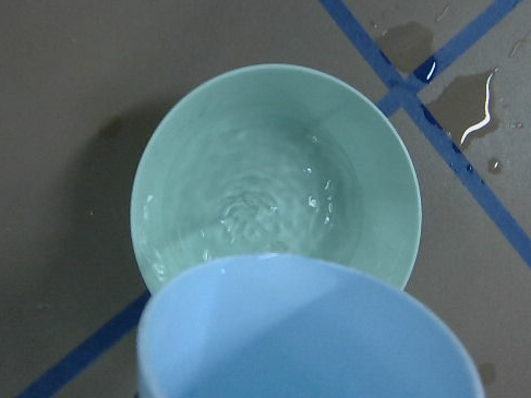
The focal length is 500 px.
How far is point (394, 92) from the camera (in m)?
0.265
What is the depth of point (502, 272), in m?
0.260
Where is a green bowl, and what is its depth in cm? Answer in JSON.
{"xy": [275, 158], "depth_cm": 25.0}
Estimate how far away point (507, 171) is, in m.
0.267
